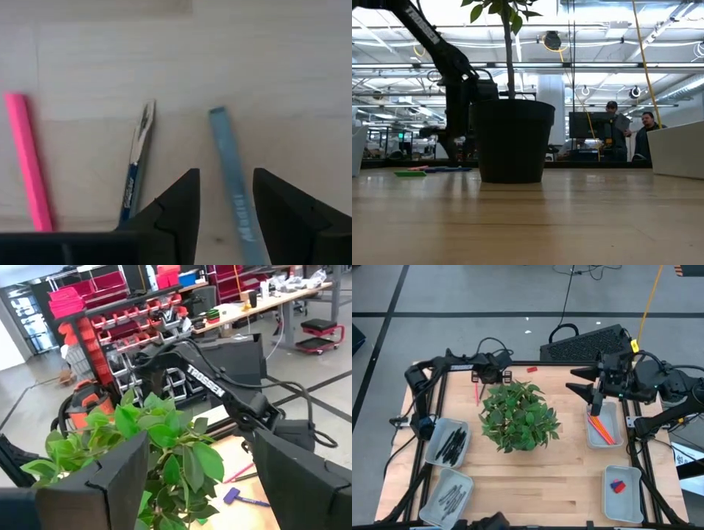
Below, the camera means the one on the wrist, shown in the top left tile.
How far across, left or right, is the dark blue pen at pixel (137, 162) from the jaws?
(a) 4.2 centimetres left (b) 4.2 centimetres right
(a) 4.2 centimetres left
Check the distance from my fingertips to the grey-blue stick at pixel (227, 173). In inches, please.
0.3 inches
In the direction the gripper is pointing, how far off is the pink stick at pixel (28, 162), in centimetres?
1.0 centimetres
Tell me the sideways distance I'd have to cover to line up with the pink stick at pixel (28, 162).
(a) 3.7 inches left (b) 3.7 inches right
(a) 3.7 inches left
